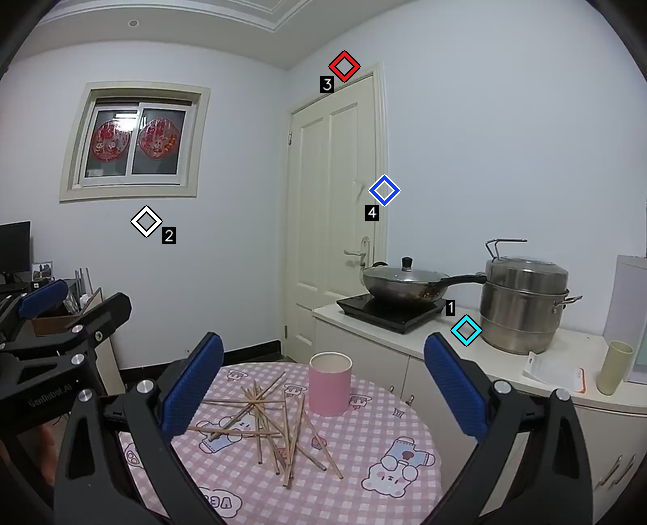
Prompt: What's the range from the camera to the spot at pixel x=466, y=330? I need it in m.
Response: 0.67

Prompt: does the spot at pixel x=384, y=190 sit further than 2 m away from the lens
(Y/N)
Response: N

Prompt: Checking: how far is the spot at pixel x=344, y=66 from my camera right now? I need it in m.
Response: 1.30

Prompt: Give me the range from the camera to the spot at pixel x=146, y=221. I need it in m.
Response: 1.31

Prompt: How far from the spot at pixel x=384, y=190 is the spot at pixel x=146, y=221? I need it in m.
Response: 1.45

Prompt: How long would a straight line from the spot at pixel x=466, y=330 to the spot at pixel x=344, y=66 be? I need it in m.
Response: 1.69

